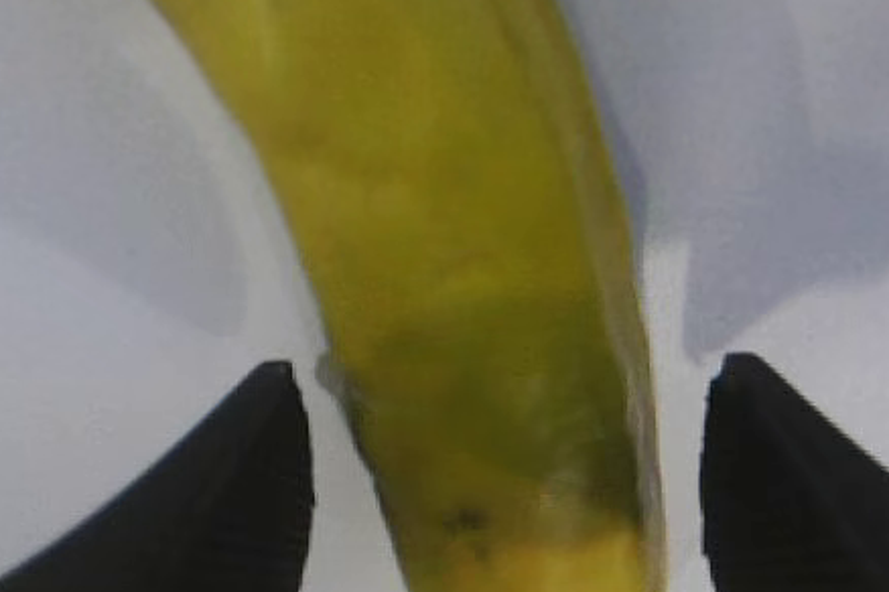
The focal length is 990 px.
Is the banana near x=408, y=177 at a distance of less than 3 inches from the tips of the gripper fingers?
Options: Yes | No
Yes
